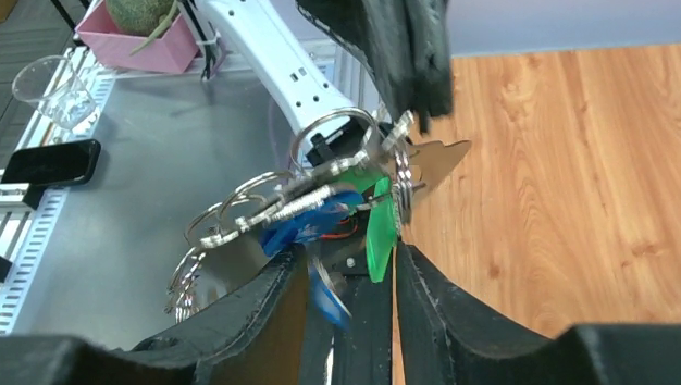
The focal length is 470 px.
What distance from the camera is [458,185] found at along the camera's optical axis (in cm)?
58.9

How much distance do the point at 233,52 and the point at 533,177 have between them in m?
0.52

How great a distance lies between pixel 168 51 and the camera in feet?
2.42

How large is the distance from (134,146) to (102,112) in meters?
0.11

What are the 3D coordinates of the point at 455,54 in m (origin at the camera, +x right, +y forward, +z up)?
(0.187, 0.757, 0.224)

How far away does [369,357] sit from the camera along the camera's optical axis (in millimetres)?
493

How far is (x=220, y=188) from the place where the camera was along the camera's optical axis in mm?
643

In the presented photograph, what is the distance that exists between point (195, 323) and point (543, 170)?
0.57 meters

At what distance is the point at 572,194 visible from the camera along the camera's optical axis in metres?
0.56

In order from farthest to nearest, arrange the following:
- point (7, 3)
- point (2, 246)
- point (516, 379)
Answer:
point (7, 3) → point (2, 246) → point (516, 379)

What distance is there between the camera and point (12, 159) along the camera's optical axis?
717mm

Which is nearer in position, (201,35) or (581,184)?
(581,184)

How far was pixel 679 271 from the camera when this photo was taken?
1.607 ft

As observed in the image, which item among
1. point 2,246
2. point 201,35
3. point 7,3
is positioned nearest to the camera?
point 2,246

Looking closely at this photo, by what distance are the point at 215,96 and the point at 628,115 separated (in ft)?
1.94

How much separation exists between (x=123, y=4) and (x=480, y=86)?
1.828 ft

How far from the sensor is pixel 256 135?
0.68 meters

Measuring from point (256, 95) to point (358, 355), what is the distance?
424 mm

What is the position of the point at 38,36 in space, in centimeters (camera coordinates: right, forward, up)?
(-149.8, 234.8, 77.4)

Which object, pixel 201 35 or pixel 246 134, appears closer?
pixel 246 134

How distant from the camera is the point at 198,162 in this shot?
0.67 meters

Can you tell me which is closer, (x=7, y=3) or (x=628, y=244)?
(x=628, y=244)

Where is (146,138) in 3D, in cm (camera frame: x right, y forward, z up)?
(-29.4, 71.4, 8.1)
